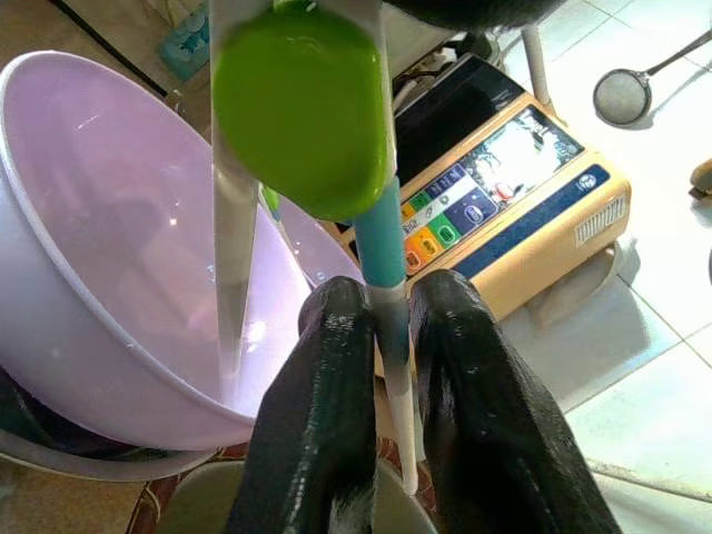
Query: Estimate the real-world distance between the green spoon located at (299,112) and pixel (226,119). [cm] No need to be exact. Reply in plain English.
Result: Straight-line distance, the green spoon located at (299,112) to pixel (226,119): 1 cm.
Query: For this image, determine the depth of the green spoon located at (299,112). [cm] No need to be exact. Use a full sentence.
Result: From where the picture was taken, the green spoon located at (299,112) is about 6 cm away.
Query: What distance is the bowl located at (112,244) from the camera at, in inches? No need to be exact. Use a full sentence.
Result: The bowl located at (112,244) appears at a camera distance of 8 in.
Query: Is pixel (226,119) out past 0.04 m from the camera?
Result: Yes.
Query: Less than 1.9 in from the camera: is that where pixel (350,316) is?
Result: No.
